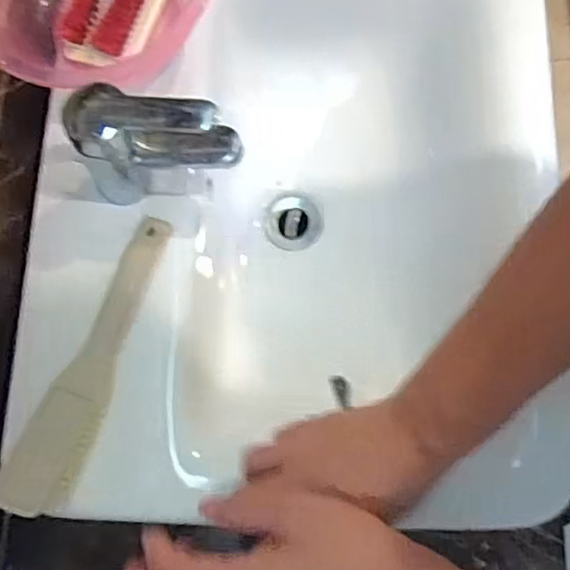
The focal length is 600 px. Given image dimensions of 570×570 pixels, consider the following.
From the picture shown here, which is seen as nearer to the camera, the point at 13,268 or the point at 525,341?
the point at 525,341

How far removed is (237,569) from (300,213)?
15.09 inches

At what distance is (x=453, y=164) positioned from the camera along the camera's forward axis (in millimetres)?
621

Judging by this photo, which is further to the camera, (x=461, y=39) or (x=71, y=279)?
(x=461, y=39)

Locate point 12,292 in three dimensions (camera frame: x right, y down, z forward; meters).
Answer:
(-0.239, 0.006, 0.550)

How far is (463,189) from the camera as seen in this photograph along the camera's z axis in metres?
0.623

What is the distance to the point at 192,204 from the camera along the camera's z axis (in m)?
0.521

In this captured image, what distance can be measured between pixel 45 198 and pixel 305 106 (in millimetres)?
269

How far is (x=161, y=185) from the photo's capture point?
510mm

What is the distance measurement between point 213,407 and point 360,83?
0.355 meters

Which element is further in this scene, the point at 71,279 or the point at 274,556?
the point at 71,279

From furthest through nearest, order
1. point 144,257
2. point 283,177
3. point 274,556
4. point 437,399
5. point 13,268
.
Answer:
1. point 283,177
2. point 13,268
3. point 144,257
4. point 437,399
5. point 274,556

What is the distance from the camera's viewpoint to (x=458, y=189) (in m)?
0.624

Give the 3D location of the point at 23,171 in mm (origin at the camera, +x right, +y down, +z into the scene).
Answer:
(-239, -105, 567)

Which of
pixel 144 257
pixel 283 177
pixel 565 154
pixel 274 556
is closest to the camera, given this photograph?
pixel 274 556

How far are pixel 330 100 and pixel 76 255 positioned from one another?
0.297 metres

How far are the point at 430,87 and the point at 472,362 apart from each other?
1.189 ft

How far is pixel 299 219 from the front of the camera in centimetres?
62.9

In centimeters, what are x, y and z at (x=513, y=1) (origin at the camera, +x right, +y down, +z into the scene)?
(22.3, -27.7, 55.5)

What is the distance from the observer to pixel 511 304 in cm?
33.7

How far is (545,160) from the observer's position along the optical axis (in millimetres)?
593

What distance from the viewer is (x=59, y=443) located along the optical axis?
17.58 inches

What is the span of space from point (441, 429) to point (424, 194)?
0.337 m
